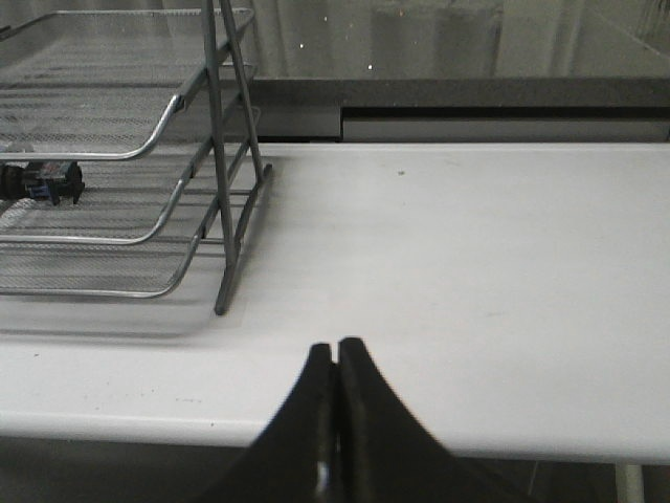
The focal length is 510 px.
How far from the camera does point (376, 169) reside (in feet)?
2.259

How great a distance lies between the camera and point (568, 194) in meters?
0.625

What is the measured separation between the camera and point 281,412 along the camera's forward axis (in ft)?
0.276

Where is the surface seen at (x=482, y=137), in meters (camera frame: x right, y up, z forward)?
(0.215, 0.145, 0.741)

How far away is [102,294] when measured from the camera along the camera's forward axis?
1.396 feet

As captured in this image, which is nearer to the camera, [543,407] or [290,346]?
[543,407]

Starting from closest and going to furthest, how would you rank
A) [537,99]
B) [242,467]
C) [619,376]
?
[242,467], [619,376], [537,99]

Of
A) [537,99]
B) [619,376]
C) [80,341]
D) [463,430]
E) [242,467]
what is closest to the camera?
[242,467]

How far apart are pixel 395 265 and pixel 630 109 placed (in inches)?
17.24

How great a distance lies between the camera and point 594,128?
2.369 feet

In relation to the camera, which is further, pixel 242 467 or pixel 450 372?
pixel 450 372

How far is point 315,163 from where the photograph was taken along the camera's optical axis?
2.318 ft

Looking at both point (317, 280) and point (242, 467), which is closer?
point (242, 467)

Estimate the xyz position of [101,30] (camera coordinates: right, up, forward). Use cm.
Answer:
(-28.3, 25.5, 63.7)

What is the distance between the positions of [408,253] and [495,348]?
5.71 inches

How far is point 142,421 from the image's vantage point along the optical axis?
37.9cm

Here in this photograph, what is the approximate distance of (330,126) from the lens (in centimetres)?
74.5

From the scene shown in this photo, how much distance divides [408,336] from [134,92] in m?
0.337

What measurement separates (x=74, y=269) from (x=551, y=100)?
61.6cm

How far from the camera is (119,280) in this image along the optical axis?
1.649 ft

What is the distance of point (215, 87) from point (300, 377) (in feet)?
1.276

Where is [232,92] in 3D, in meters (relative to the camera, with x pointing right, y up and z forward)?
(-0.103, 0.152, 0.538)

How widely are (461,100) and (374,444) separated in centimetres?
68.9
